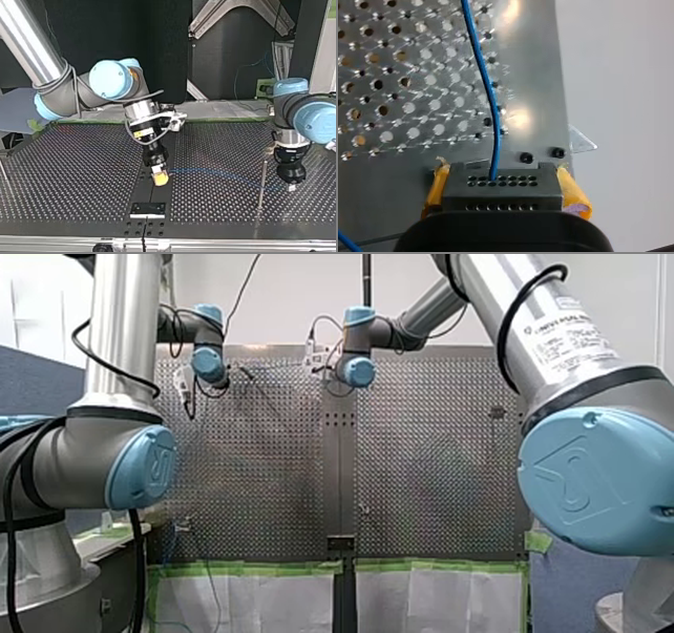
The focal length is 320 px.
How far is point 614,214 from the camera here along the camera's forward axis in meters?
0.33

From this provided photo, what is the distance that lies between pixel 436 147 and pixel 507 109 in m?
0.07

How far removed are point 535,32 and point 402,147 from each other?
14.4 cm

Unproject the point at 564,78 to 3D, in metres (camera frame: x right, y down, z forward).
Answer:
(0.053, -0.044, 0.294)

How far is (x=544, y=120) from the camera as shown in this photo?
27.4 centimetres

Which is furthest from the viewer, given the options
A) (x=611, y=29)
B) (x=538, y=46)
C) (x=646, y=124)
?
(x=646, y=124)

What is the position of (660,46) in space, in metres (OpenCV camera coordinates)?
(0.150, -0.077, 0.315)

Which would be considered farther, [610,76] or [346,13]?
[610,76]

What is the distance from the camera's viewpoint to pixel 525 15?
26.6cm

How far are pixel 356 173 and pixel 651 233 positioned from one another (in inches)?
11.85

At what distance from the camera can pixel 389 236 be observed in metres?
0.24

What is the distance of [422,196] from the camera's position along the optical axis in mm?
250

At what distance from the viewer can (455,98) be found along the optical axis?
0.25 metres

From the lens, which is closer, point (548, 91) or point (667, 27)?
point (548, 91)

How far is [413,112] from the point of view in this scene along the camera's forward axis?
246 millimetres

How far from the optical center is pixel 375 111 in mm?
238

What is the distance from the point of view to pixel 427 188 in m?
0.25

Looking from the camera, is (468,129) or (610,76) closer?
(468,129)

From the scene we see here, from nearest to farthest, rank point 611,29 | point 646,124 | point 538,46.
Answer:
point 538,46 → point 611,29 → point 646,124

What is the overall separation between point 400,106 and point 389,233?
0.10 metres

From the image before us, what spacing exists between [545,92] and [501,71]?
43 millimetres

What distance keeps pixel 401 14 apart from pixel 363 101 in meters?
0.07

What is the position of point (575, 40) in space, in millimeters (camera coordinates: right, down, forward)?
(64, -78, 293)
